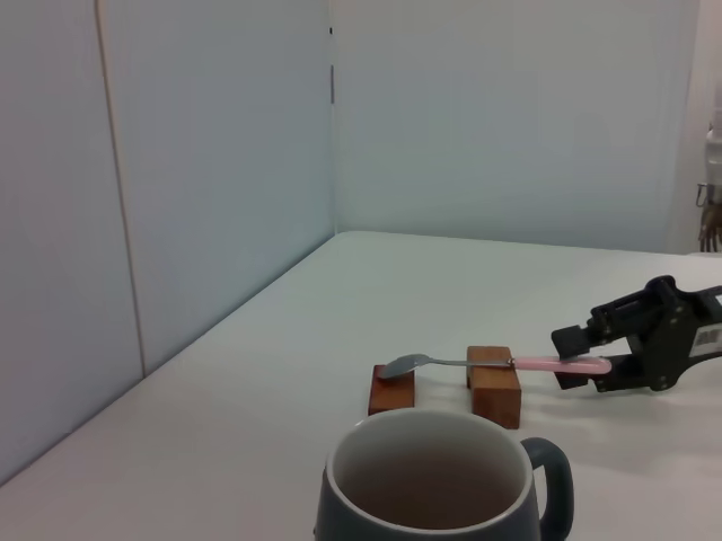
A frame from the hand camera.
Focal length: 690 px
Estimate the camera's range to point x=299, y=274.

The depth is 0.713 m.

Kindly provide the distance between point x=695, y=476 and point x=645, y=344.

My estimate is 0.086 m.

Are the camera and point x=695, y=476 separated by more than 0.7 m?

No.

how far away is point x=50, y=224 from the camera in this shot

Close to 0.409 m.

